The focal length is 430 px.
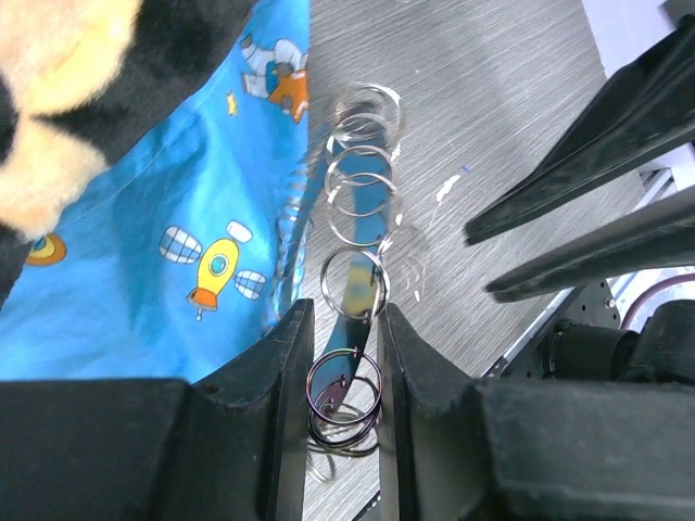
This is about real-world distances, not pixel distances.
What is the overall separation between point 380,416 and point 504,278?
0.157 feet

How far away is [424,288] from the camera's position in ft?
1.069

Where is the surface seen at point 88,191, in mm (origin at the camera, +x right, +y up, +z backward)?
(-131, 36, -213)

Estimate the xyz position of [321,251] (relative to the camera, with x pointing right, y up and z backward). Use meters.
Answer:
(-0.017, 0.007, -0.282)

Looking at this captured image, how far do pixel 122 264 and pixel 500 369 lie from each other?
0.302 m

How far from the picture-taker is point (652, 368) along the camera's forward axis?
290mm

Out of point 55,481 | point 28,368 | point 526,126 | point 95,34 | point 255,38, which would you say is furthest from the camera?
point 526,126

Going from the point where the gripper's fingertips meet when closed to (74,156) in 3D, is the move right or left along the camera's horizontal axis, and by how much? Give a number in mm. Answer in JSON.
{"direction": "left", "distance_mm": 79}

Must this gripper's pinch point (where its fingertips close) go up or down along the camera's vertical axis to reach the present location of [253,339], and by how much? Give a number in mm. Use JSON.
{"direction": "down", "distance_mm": 27}

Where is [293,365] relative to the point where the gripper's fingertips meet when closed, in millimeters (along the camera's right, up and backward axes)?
(-9, -5, 58)

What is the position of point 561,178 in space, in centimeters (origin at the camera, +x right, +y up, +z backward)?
(4.8, 1.9, -9.4)

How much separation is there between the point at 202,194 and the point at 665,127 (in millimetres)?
176

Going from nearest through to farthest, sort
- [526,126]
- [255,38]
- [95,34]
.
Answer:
[95,34] < [255,38] < [526,126]

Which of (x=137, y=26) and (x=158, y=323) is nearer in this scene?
(x=137, y=26)

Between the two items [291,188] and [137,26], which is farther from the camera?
[291,188]

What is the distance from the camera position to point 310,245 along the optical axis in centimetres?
27.8

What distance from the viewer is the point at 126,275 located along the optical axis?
0.718 feet

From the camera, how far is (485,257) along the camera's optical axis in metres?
0.361

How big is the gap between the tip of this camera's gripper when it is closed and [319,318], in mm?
133

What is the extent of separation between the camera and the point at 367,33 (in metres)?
0.306

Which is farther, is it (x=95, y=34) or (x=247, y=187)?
(x=247, y=187)

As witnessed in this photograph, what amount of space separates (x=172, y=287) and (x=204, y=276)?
1.6cm

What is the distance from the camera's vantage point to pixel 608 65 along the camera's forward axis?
0.471m

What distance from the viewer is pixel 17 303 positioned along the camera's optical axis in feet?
0.648

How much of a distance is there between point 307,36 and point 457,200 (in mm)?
168

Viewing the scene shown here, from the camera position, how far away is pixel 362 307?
139 mm

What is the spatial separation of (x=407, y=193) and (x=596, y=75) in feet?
0.998
